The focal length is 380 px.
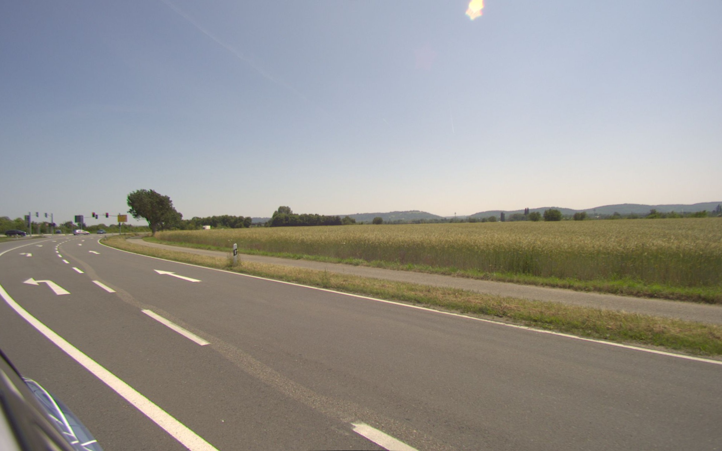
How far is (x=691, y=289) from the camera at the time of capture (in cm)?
857

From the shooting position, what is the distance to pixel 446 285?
10.8 meters

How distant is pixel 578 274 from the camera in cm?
1178

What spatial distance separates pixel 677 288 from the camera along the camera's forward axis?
29.5ft

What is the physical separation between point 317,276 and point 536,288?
6601 millimetres

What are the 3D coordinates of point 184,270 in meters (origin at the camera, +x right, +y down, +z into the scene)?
(-6.86, 1.82, 15.10)

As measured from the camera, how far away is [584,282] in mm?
10648

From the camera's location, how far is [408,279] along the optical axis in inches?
477

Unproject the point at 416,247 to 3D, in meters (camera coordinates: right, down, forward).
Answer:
(2.83, 1.03, 17.22)

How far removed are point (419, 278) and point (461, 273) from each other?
1.86 meters

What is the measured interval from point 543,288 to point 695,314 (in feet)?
11.6

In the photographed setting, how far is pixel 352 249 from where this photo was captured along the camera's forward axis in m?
19.9

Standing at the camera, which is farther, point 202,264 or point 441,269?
point 202,264

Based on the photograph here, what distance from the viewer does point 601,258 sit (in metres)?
11.5

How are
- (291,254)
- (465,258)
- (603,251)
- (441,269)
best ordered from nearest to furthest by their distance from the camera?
(603,251) < (441,269) < (465,258) < (291,254)

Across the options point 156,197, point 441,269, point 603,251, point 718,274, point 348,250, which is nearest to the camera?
point 718,274

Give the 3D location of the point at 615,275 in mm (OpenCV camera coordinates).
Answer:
(7310, 1394, 10541)

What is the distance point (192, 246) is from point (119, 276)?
24019mm

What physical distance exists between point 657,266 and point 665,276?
320 millimetres

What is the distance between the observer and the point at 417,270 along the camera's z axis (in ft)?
46.9

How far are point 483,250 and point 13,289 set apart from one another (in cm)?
1483

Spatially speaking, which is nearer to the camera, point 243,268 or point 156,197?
point 243,268

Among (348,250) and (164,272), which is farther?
(348,250)
